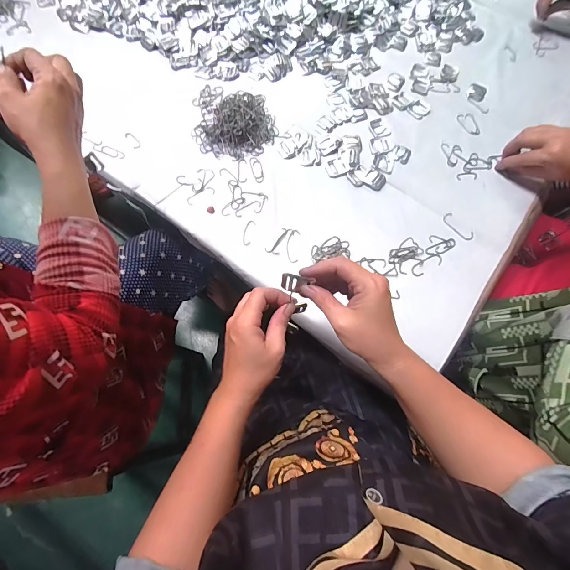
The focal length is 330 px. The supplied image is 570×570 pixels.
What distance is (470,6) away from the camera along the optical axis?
26.40 inches

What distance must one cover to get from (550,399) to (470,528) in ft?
0.569

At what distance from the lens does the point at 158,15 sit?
2.008 feet

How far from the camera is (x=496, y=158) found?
53.8 centimetres

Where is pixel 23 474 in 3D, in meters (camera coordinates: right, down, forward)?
(-0.308, 0.222, 0.385)

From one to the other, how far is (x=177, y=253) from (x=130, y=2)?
494mm

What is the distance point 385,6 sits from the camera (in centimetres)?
65.4

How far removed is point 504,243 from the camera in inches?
19.36

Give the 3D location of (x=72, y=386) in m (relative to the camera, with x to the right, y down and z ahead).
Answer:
(-0.187, 0.090, 0.289)

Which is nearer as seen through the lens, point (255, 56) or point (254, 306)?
point (254, 306)

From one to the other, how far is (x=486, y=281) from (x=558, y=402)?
192mm

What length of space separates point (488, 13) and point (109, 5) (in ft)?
2.475

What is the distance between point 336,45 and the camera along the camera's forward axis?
2.009ft

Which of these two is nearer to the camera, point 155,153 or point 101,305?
point 101,305

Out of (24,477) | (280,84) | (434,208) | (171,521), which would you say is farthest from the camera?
(280,84)

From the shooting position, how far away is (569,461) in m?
0.298

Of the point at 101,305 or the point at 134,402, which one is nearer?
the point at 101,305

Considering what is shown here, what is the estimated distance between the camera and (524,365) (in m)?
0.450

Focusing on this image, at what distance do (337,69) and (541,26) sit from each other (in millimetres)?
434

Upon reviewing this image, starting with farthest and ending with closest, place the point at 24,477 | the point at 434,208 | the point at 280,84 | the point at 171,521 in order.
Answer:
the point at 280,84 → the point at 434,208 → the point at 24,477 → the point at 171,521

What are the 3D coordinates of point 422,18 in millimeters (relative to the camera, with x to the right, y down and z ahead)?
(271, -527, 646)

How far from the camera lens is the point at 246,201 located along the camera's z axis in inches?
19.82

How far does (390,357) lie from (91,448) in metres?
0.430
